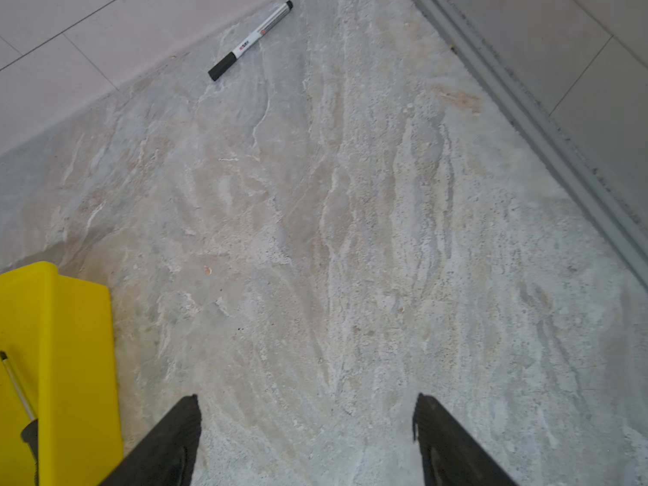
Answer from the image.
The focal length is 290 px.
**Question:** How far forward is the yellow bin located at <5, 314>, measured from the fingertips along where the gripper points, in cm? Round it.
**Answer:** 19

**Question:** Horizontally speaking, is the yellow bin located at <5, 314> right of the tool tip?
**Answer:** Nope

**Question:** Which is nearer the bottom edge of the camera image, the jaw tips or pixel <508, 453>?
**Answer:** Pixel <508, 453>

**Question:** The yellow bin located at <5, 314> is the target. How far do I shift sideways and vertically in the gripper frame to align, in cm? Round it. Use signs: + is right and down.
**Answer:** (-33, 13)

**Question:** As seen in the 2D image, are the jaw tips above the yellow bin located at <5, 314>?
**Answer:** Nope

